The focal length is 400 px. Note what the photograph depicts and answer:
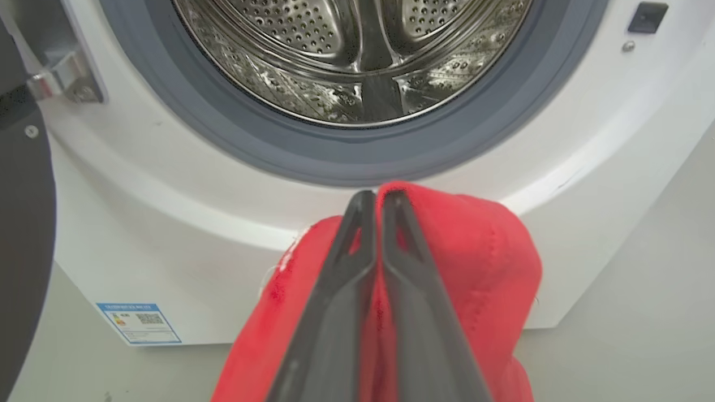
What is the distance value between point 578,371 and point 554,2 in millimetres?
526

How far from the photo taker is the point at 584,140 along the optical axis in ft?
1.138

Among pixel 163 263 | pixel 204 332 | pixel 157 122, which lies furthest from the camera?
pixel 204 332

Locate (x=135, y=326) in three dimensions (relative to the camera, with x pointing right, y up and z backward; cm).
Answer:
(-28.1, -15.9, -53.2)

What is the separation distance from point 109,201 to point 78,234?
0.209ft

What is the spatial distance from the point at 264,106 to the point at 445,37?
39.8 centimetres

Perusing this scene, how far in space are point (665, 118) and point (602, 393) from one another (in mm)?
428

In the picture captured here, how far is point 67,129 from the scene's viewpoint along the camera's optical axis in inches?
12.58

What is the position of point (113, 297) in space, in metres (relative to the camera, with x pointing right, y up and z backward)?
(-0.279, -0.110, -0.480)

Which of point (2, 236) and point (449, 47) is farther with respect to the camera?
point (449, 47)

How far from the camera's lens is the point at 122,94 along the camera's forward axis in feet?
1.024

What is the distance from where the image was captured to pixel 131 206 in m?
0.370

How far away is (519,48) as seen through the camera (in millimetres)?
326

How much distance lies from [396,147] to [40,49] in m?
0.282

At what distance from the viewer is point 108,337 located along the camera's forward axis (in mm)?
613

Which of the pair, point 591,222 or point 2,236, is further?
point 591,222

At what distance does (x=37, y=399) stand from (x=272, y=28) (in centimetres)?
63.0

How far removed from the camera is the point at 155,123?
33.2cm

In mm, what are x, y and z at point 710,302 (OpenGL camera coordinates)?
(606, -177, -641)

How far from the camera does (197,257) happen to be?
0.428m

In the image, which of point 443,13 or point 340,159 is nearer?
point 340,159

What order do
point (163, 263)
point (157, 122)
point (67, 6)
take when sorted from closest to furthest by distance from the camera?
1. point (67, 6)
2. point (157, 122)
3. point (163, 263)

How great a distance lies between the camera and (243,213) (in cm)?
40.9
